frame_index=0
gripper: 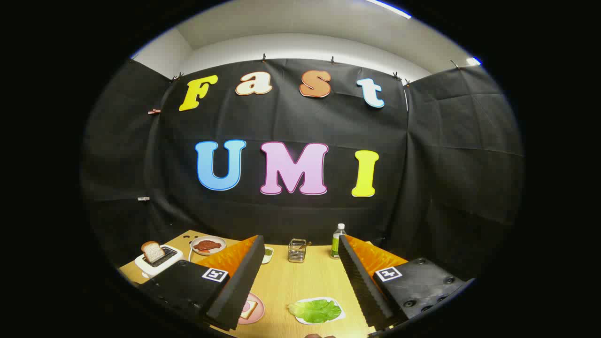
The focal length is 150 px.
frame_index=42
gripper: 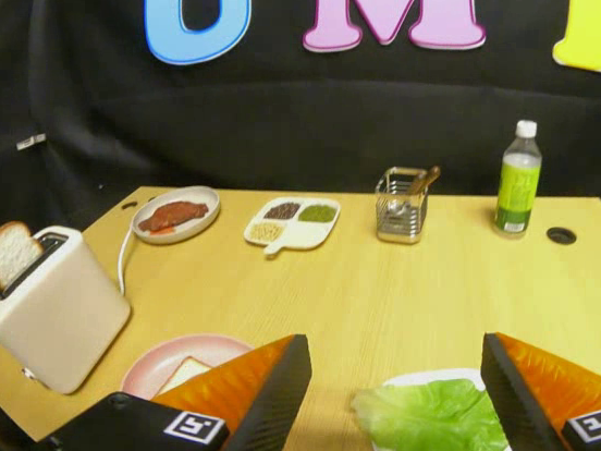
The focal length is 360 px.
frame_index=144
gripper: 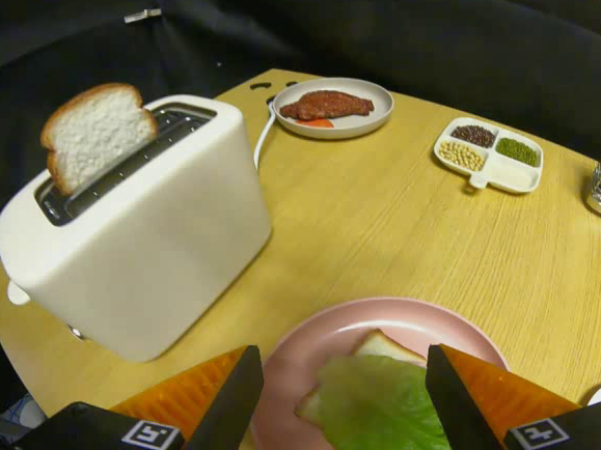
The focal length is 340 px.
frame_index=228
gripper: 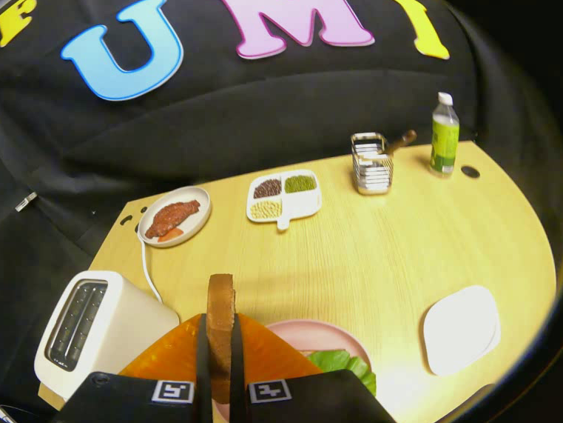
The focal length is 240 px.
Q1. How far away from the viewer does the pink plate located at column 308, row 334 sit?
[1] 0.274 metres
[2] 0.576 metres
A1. [1] 0.274 metres

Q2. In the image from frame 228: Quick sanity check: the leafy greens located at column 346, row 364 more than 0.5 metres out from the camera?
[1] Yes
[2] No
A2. [2] No

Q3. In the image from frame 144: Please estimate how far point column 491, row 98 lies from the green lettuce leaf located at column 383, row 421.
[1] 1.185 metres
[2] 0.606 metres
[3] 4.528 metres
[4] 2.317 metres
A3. [2] 0.606 metres

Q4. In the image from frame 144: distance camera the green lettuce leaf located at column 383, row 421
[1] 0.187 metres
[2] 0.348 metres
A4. [1] 0.187 metres

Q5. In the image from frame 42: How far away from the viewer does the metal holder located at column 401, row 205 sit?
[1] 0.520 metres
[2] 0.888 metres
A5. [1] 0.520 metres

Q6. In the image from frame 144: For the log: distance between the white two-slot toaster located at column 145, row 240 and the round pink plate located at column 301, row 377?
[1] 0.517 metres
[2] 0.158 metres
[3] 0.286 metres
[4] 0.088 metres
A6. [2] 0.158 metres

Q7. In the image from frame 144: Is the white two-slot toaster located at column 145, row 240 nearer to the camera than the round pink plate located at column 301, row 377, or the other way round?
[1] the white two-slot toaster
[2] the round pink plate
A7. [1] the white two-slot toaster

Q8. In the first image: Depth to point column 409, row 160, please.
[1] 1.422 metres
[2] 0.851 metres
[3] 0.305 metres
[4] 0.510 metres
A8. [2] 0.851 metres

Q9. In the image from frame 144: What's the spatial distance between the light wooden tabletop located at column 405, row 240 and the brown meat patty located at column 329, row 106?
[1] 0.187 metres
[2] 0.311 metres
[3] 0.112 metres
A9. [2] 0.311 metres

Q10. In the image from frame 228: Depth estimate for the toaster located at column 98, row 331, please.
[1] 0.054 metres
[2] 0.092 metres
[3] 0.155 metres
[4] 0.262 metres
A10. [3] 0.155 metres

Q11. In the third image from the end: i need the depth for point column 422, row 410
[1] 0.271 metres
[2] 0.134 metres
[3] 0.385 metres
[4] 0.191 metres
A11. [1] 0.271 metres

